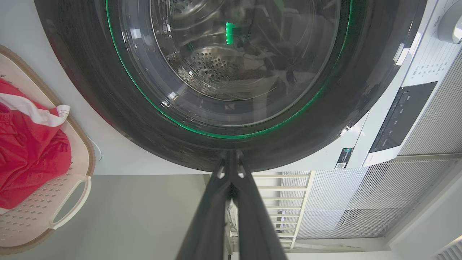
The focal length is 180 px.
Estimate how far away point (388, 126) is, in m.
0.339
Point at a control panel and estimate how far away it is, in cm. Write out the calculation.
Position in the image: (400, 118)
Endpoints: (380, 150), (419, 84)
Apparent size = √((419 - 380)² + (150 - 84)²) = 77 px
True size ≈ 14.9 cm
Depth = focal length · true size / apparent size = 180 · 14.9 / 77 = 34.8 cm
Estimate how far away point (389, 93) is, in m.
0.292
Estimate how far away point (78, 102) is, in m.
0.315
